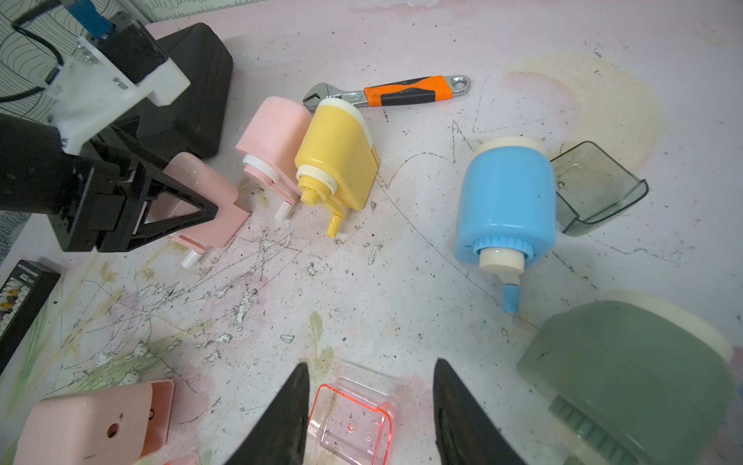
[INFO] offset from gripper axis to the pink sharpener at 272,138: left by 8.8cm; up by 5.0cm
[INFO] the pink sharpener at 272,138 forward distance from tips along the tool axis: 18.0cm
